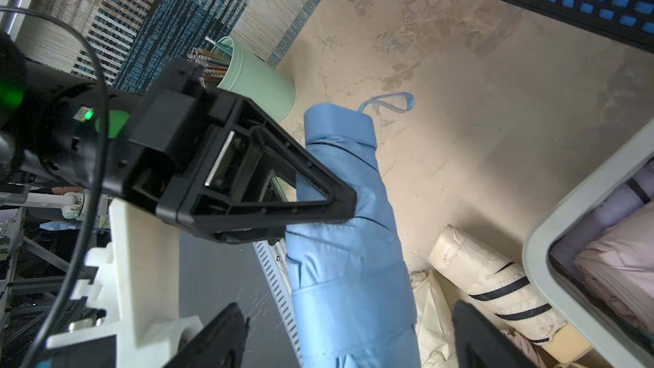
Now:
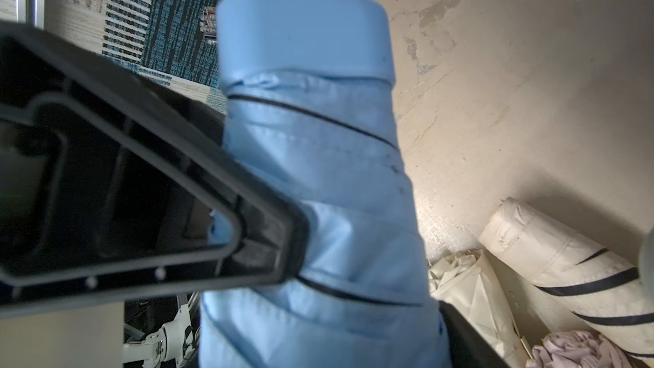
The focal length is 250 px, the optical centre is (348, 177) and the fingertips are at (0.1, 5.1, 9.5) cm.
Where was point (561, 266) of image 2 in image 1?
[485, 276]
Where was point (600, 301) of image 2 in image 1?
[511, 300]
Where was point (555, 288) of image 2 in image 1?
[482, 294]
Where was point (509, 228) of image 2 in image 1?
[450, 248]
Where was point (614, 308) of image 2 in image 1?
[520, 305]
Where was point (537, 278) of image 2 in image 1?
[470, 288]
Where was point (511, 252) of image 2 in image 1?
[452, 267]
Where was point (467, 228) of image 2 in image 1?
[418, 252]
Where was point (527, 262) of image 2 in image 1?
[463, 275]
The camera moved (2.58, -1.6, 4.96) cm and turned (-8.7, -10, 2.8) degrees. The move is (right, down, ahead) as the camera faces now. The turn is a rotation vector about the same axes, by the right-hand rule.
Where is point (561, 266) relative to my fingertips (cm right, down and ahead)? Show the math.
Same point in image 1: (485, 276)
Lens distortion: small, but non-square pixels can throw off triangulation
Depth ≈ 20.0 cm
Right of the camera ≈ 17.1 cm
Down from the camera ≈ 6.7 cm
Offset = (right, down, depth) − fingertips = (17.1, 6.7, 20.0) − (0.1, 5.1, 9.5) = (17.0, 1.6, 10.5) cm
Would the fingertips close on that exact spot? no
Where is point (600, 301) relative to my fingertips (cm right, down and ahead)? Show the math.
Same point in image 1: (511, 300)
Lens distortion: small
Without the rotation = (511, 300) rotated by (8.7, 10, -2.8) degrees = (574, 260)
Shift in y = 260 − 301 = -41 px
Pixels from centre = 260 − 177 = 83 px
Depth = (focal length × move down − pixels from centre × move ahead) / shift = (250 × (-1.6) − 83 × 4.96) / (-41) = (-400 − 411.68) / (-41) = -811.68 / (-41) = 19.8 cm
Right of the camera ≈ 20.1 cm
Down from the camera ≈ 9.2 cm
Offset = (right, down, depth) − fingertips = (20.1, 9.2, 19.8) − (0.1, 5.1, 9.5) = (20.0, 4.1, 10.3) cm
Would the fingertips close on that exact spot? no
